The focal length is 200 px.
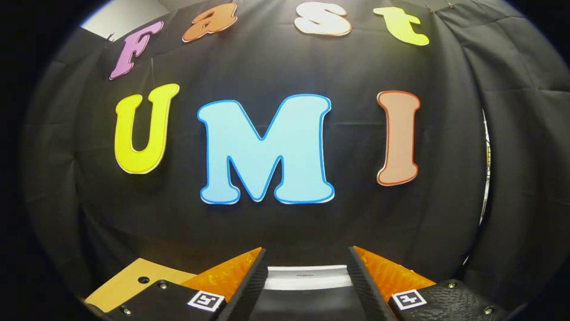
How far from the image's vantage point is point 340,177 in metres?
0.441

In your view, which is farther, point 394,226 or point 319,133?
point 394,226

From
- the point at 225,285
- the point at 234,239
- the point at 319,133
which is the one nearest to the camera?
the point at 225,285

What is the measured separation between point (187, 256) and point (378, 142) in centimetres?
70.4

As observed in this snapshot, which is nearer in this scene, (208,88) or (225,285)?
(225,285)

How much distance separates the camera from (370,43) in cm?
42.2

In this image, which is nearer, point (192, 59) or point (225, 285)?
point (225, 285)

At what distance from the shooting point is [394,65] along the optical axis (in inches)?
16.58

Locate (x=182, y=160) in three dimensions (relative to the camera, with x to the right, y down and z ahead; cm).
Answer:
(-27.5, -0.4, 45.8)

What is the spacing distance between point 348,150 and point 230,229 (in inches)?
15.18

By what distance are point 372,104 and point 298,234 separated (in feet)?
1.402

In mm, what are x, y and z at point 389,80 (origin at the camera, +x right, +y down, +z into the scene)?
(277, -254, 424)

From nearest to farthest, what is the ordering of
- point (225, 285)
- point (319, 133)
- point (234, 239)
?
point (225, 285)
point (319, 133)
point (234, 239)

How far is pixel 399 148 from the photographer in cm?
44.0

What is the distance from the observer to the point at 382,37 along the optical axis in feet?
1.373

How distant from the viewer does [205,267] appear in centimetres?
50.3

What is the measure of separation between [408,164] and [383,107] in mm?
193

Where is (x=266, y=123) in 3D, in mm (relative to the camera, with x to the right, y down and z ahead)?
(-43, -97, 436)

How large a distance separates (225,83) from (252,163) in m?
0.249

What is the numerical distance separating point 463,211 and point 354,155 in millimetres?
493

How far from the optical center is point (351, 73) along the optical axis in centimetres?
42.8

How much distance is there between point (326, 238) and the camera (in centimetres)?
46.7

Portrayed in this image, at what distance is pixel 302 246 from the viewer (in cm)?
46.9
